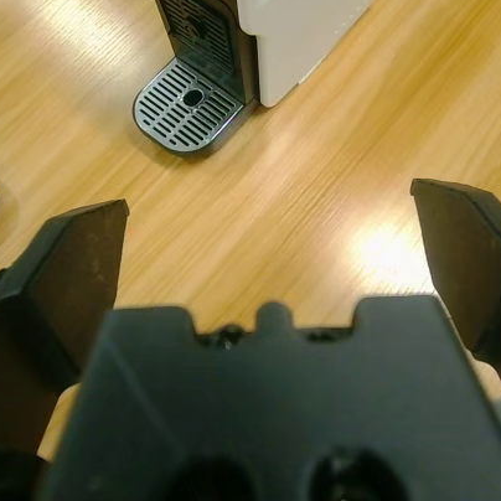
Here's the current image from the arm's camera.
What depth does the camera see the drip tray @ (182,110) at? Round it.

Roughly 33 cm

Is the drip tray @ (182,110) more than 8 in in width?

No

